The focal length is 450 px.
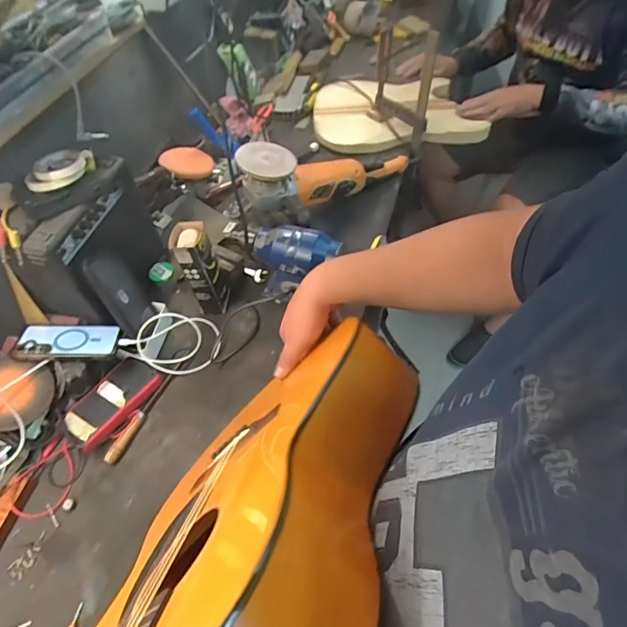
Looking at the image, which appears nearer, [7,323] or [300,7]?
[7,323]

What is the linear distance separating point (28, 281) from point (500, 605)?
0.804 meters

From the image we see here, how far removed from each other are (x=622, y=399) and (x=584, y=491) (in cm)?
4.3

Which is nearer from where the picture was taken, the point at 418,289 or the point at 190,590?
the point at 190,590

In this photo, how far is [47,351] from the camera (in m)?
0.769

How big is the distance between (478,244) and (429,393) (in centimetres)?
123.6

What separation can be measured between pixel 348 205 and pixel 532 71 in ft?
2.578

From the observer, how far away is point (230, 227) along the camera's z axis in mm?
1029

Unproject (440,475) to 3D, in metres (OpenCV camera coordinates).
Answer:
(0.079, 0.101, 0.278)

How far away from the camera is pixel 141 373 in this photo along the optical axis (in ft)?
2.652

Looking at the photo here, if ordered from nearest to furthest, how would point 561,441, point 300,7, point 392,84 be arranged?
point 561,441
point 392,84
point 300,7

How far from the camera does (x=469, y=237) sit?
0.475 m

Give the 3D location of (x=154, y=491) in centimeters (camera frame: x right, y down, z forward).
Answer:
(-24.8, 27.9, 70.1)

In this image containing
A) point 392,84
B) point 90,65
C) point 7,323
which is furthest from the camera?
point 392,84

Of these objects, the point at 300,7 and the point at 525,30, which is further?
the point at 300,7

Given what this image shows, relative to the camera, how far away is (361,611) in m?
0.277

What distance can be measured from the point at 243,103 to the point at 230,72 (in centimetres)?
9.1

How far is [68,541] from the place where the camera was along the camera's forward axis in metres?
0.675

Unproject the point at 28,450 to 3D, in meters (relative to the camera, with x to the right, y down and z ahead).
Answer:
(-0.479, 0.231, 0.754)

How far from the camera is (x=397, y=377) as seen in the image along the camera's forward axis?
1.597 feet

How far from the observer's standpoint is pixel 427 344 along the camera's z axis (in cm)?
162.1

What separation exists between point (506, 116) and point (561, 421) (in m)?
1.260

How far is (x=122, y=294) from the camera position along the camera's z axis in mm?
812
